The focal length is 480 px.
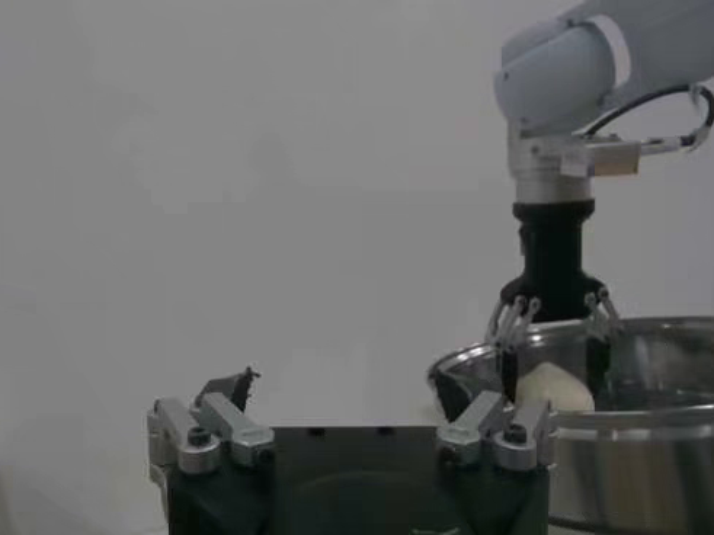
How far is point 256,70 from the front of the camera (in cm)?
66.2

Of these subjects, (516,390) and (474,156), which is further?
(474,156)

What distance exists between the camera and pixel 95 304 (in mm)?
645

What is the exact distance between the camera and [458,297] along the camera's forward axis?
29.40 inches

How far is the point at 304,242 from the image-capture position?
69.2cm

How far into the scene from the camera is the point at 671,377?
0.509 metres

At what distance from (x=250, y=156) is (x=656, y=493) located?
576 millimetres

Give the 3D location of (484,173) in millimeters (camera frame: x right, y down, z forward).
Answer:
(191, -141, 744)

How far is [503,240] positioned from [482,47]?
288mm

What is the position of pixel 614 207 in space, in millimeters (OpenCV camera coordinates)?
(411, -96, 807)

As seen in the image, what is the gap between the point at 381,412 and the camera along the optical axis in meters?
0.730

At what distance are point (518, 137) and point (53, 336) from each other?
25.24 inches

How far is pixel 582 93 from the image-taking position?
0.393 m

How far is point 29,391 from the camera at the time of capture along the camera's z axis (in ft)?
2.095

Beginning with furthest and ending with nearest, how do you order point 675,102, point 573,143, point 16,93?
point 675,102 > point 16,93 > point 573,143

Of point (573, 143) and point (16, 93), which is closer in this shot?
point (573, 143)

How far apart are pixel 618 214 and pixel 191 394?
72.5 cm

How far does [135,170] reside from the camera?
644 mm

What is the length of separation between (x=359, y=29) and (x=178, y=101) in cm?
27.5

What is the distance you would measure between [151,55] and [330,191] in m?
0.308

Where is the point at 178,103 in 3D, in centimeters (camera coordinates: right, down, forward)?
(-24.8, -22.6, 64.7)

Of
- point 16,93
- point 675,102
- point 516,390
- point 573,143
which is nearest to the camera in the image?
point 573,143
